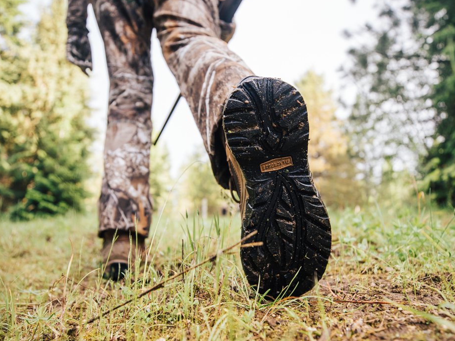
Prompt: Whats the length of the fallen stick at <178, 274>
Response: 0.246 m.

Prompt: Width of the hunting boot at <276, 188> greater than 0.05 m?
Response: Yes.

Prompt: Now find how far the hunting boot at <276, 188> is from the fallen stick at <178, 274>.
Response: 0.179 m.

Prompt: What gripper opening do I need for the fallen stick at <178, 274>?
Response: 0.005 m.

